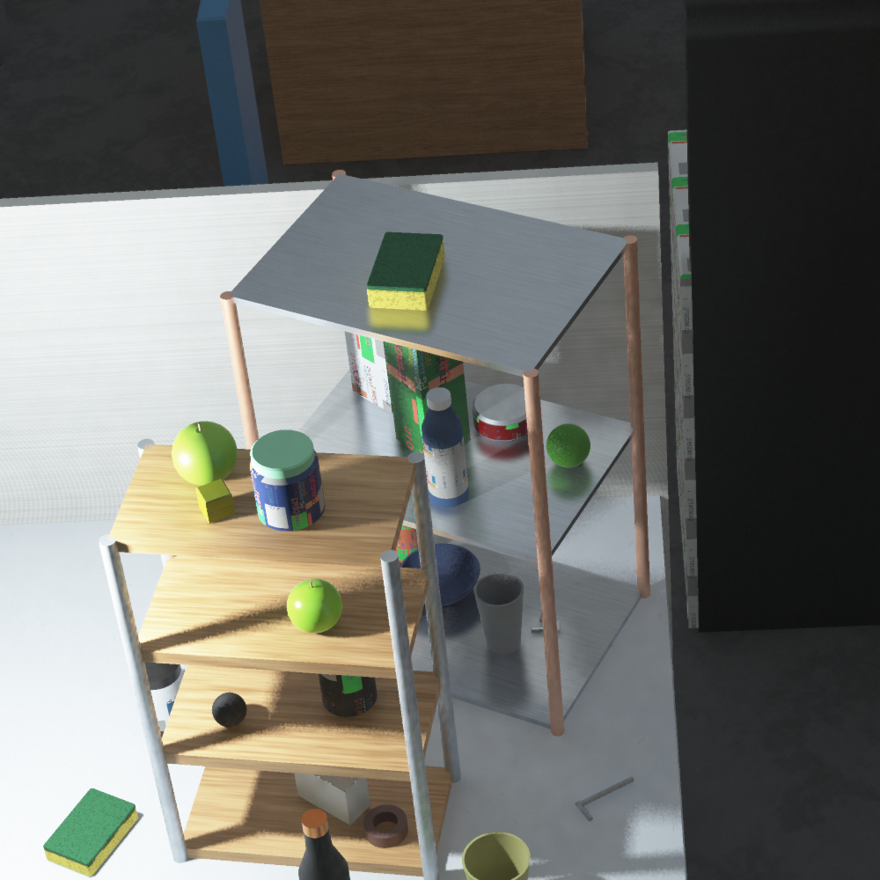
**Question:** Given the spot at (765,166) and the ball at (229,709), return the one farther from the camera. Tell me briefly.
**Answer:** The spot at (765,166), I'd say.

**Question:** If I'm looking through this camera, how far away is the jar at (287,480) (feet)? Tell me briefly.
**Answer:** Looks like 8.8 ft.

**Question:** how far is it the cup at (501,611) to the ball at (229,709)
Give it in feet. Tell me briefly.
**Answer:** Around 1.5 ft, point to point.

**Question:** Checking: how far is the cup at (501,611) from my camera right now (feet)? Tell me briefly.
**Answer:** Depth: 10.7 ft.

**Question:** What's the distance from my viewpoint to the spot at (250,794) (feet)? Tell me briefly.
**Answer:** Estimated at 10.3 ft.

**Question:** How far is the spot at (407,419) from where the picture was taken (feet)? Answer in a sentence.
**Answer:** The camera is 10.4 ft from the spot at (407,419).

